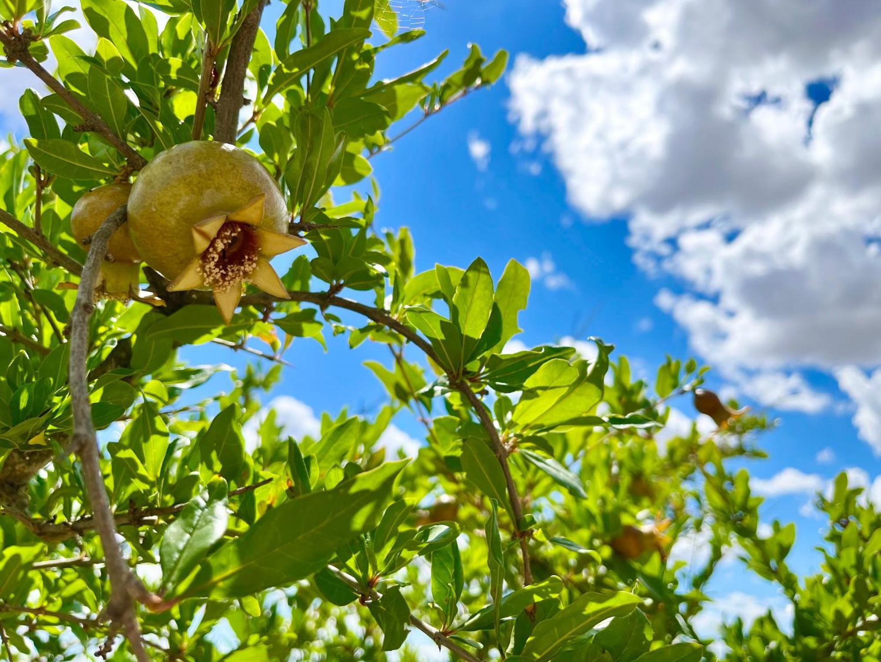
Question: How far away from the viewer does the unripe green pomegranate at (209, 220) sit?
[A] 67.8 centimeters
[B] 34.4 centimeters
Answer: B

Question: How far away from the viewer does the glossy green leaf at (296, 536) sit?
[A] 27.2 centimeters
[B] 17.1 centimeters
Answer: A

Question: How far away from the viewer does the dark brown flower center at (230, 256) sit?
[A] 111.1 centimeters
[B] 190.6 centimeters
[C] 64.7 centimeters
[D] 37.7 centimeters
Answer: D

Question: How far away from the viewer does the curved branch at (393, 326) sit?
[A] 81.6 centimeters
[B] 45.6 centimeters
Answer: B

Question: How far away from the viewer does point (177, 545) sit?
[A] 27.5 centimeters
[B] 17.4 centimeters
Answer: A

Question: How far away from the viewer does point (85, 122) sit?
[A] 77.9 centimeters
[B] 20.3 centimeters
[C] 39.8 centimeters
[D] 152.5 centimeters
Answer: C

